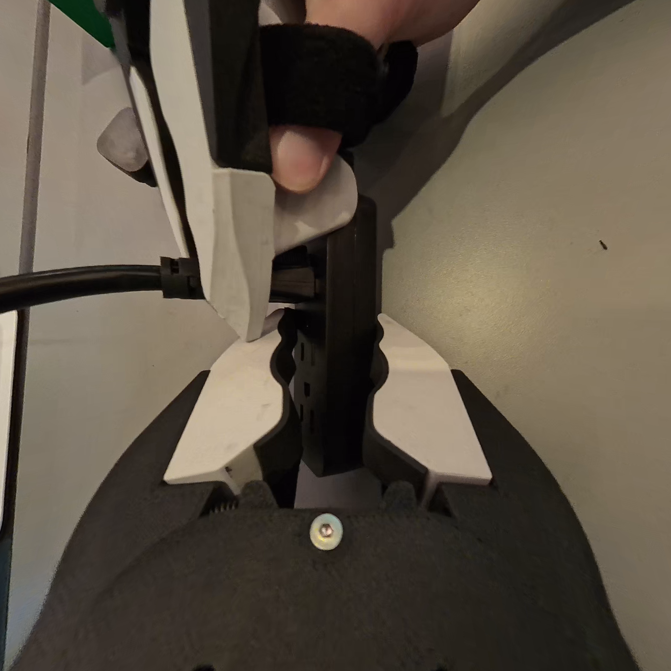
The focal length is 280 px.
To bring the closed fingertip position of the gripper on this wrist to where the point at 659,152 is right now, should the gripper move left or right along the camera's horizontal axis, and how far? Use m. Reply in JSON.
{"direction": "right", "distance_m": 0.132}

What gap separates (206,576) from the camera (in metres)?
0.045

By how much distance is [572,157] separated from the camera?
125 millimetres

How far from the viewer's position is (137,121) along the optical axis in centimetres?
11.0

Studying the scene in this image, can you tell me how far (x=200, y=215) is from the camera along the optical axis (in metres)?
0.077

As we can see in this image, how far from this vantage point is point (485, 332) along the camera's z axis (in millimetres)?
131

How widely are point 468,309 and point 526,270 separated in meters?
0.029

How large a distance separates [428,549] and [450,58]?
210 mm

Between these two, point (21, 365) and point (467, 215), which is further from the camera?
point (21, 365)

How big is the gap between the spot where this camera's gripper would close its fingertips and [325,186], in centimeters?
6.4

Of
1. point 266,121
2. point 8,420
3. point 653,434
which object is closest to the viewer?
point 266,121

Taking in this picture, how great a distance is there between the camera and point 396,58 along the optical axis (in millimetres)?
116

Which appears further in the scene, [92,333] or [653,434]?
[92,333]

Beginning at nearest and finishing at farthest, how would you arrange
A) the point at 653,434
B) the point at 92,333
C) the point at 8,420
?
the point at 653,434 → the point at 92,333 → the point at 8,420

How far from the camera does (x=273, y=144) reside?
75 mm

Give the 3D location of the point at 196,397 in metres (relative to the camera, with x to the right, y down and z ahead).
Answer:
(-0.041, 0.018, 0.083)

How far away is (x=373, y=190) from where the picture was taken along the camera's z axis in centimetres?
15.5

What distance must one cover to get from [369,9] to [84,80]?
34.0 centimetres

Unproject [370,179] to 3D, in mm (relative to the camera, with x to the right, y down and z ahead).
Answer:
(20, -86, 156)

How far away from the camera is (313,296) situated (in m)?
0.117

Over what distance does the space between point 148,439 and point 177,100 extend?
0.276ft

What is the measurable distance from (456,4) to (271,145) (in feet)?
0.292

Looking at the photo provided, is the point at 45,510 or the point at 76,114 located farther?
the point at 76,114

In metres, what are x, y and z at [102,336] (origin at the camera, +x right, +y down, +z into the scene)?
(-0.183, 0.001, 0.221)

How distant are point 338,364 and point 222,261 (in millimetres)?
56

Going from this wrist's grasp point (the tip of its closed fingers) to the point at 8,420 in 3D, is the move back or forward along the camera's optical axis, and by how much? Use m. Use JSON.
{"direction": "forward", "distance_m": 0.103}

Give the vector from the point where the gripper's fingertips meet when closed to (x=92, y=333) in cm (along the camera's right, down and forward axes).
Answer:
(-19.4, 0.7, 8.1)
